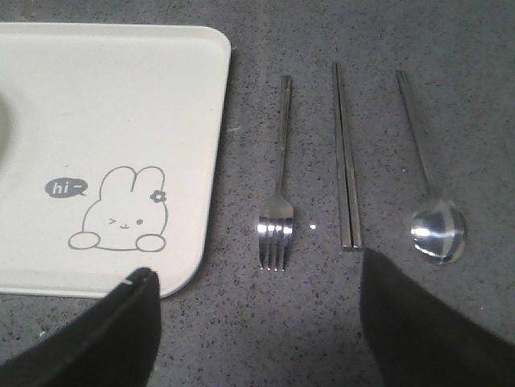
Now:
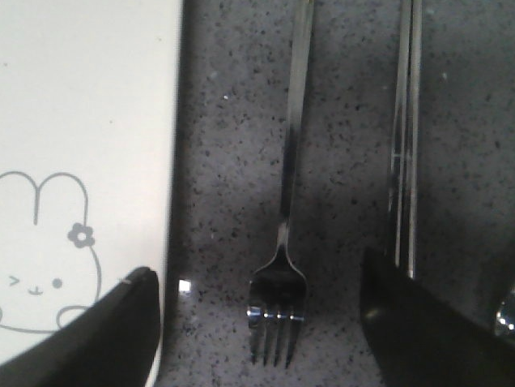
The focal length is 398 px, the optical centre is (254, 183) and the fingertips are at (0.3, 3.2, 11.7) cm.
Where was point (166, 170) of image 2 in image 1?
[211, 161]
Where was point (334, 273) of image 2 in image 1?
[310, 216]
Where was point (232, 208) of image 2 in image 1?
[248, 184]
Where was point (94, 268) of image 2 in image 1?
[163, 213]
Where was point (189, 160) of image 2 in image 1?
[224, 161]
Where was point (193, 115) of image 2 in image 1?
[227, 142]
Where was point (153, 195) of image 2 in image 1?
[202, 176]
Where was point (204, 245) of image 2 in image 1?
[231, 202]
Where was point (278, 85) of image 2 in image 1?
[273, 128]
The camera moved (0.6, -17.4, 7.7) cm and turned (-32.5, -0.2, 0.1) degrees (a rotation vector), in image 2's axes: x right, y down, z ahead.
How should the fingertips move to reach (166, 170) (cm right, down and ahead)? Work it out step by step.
Same point in image 1: (211, 161)
Lens distortion: small
With the camera's turn undone = (211, 161) rotated by (32.5, 0.2, -0.1) degrees = (202, -102)
Parallax in y = -102 - 170 = -272 px
Pixels from centre = -102 - 183 = -285 px
Depth = (focal length * move down - pixels from centre * move ahead) / parallax = (398 * (-17.4) - (-285) * 7.7) / (-272) = (-6925.2 - (-2194.5)) / (-272) = -4730.7 / (-272) = 17.4 cm
Right of the camera = (x - centre x) * depth / focal length = (166 - 254) * 17.4 / 398 = -3.8 cm
Down from the camera = (y - centre y) * depth / focal length = (170 - 183) * 17.4 / 398 = -0.6 cm
From the fingertips = (right, down, depth) - fingertips = (-3.8, -0.6, 17.4) - (0.3, 3.2, 11.7) = (-4.1, -3.8, 5.7) cm
Would closing now pinch that exact spot? no
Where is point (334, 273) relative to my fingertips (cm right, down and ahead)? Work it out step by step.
Same point in image 1: (310, 216)
Lens distortion: small
With the camera's turn undone = (310, 216) rotated by (32.5, 0.2, -0.1) degrees = (318, -27)
Parallax in y = -27 - 273 = -300 px
Pixels from centre = -27 - 183 = -210 px
Depth = (focal length * move down - pixels from centre * move ahead) / parallax = (398 * (-17.4) - (-210) * 7.7) / (-300) = (-6925.2 - (-1617)) / (-300) = -5308.2 / (-300) = 17.7 cm
Right of the camera = (x - centre x) * depth / focal length = (334 - 254) * 17.7 / 398 = 3.6 cm
Down from the camera = (y - centre y) * depth / focal length = (273 - 183) * 17.7 / 398 = 4.0 cm
From the fingertips = (right, down, depth) - fingertips = (3.6, 4.0, 17.7) - (0.3, 3.2, 11.7) = (3.3, 0.8, 6.0) cm
Would closing now pinch that exact spot? no
